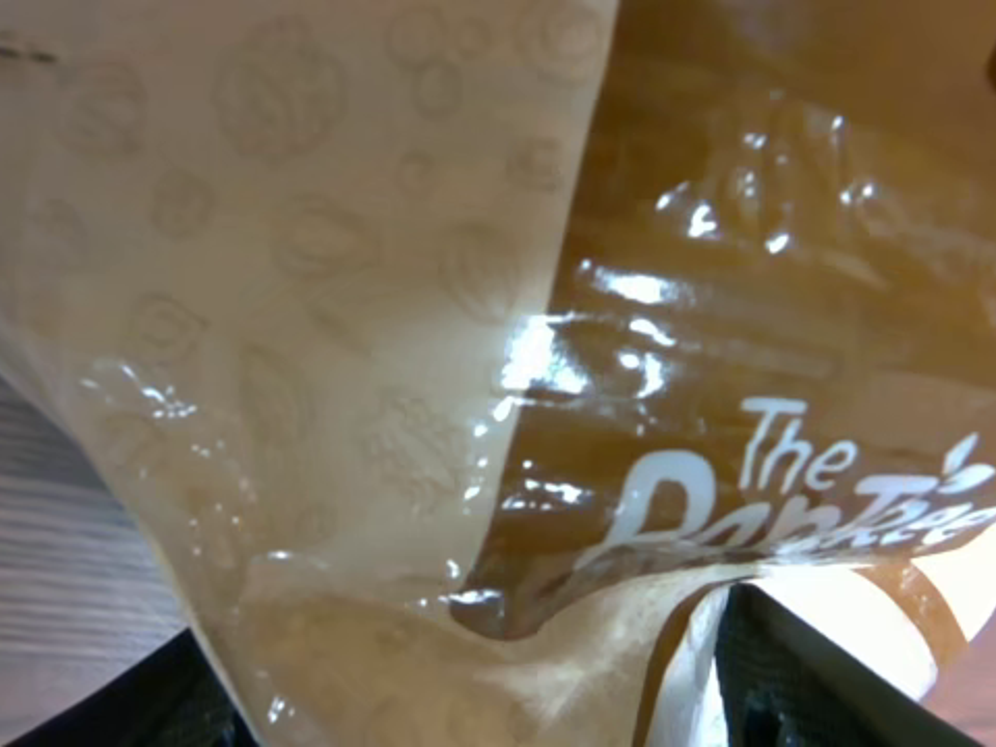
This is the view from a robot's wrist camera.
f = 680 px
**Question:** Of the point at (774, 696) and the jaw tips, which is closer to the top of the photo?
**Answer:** the jaw tips

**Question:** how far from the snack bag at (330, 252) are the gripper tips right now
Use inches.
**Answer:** 2.4

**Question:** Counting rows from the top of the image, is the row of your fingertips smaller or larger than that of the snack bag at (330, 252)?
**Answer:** larger

